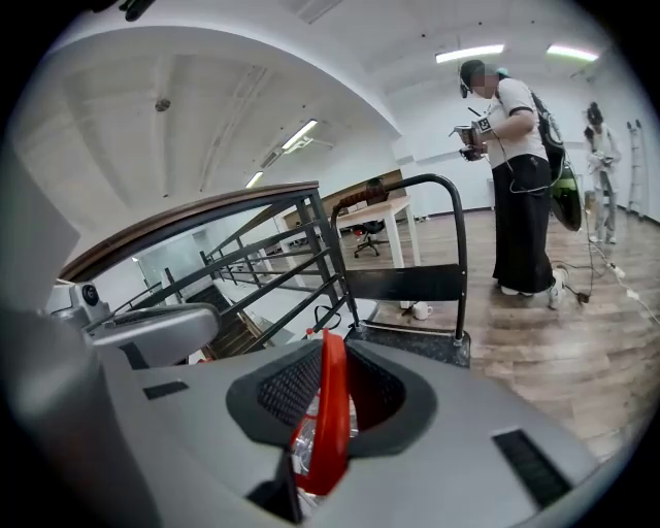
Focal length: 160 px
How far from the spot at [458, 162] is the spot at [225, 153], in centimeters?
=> ~584 cm
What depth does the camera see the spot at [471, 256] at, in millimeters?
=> ~1352 mm
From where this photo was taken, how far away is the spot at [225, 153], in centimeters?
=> ~319 cm
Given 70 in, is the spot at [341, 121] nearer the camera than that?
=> Nope
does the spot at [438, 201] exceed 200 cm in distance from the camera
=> Yep
